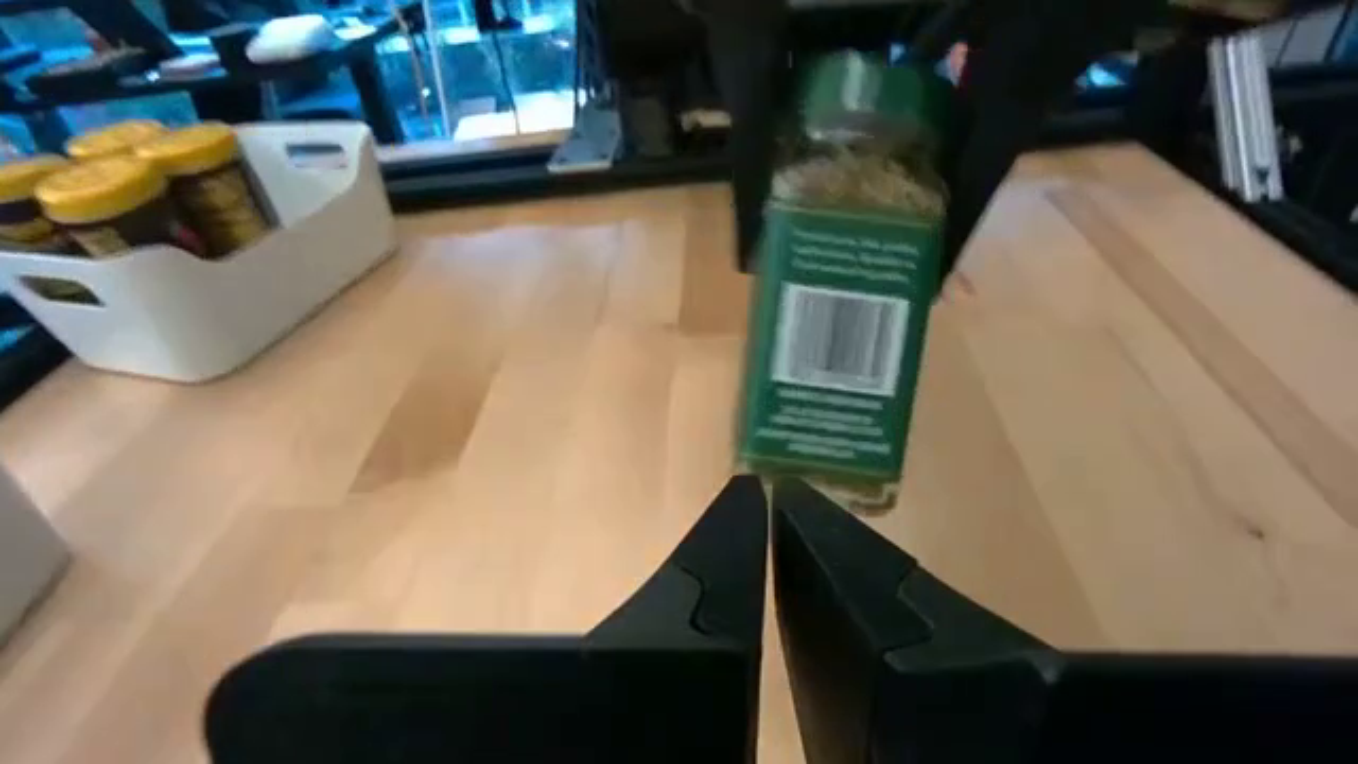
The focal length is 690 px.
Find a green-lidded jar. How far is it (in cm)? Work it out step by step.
Location: (851, 247)
Opposite edges: (759, 265), (935, 293)
Size in the image = sqrt((935 - 759)^2 + (293 - 265)^2) = 178 px
Actual size ≈ 4.1 cm
Distance = focal length * actual size / size in the image = 690 * 4.1 / 178 = 15.9 cm
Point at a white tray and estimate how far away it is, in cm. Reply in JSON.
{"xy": [192, 315], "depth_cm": 36.0}
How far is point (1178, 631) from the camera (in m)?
0.206
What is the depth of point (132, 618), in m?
0.257
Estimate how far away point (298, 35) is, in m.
1.600
